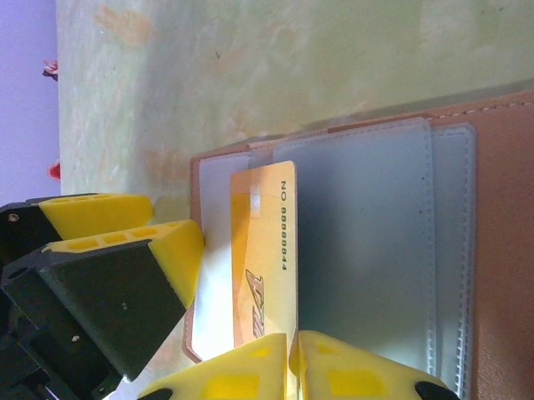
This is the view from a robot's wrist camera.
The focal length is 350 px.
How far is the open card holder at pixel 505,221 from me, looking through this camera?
Somewhere near 7.4 cm.
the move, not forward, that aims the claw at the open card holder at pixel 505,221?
Needs 4.6 cm to the right and 3.9 cm up to point at the open card holder at pixel 505,221.
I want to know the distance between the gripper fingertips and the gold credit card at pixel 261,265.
The gap is 2.8 cm.
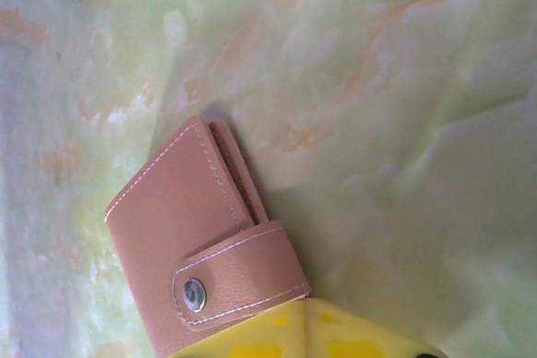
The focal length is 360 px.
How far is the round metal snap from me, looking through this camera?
Somewhere near 11.0 cm.
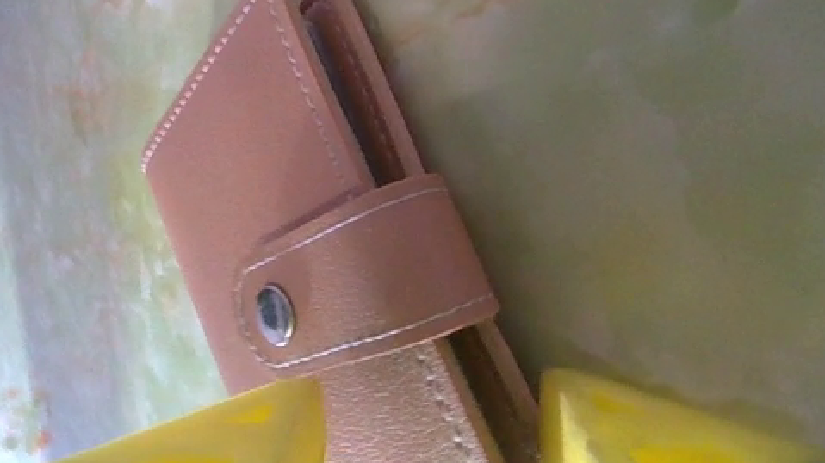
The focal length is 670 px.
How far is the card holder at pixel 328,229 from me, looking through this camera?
Somewhere near 9.6 cm.
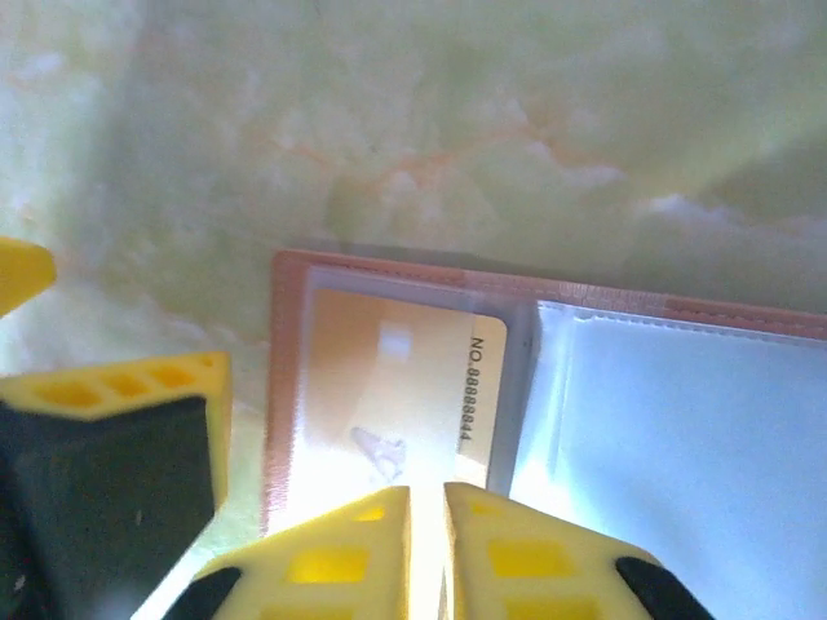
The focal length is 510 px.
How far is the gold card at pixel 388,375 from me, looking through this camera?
Somewhere near 12.8 cm.
